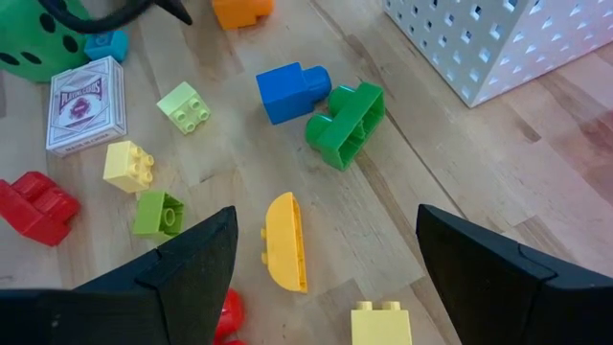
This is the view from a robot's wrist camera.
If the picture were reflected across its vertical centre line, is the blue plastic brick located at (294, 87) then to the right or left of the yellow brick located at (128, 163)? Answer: left
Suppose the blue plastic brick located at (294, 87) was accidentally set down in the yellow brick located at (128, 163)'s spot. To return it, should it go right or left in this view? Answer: right
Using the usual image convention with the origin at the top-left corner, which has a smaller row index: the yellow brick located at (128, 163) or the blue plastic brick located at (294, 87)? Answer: the blue plastic brick
